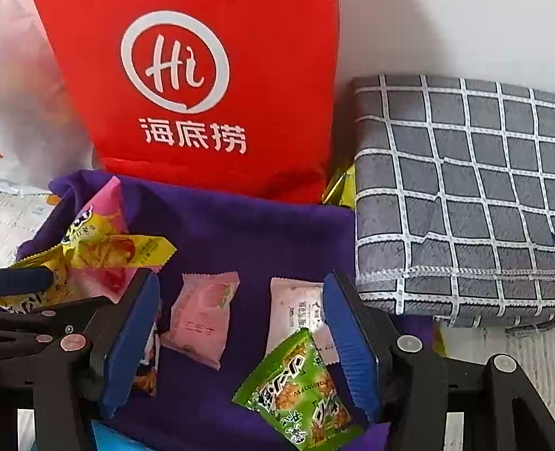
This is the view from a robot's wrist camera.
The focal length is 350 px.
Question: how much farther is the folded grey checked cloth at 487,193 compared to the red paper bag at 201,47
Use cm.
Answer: 6.1 cm

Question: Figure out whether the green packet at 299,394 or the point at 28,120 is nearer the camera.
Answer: the green packet at 299,394

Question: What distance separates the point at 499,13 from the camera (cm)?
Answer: 23.1 cm

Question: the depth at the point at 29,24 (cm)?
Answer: 23.0 cm

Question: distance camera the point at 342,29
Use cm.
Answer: 28.4 cm

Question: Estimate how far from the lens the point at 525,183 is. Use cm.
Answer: 26.9 cm

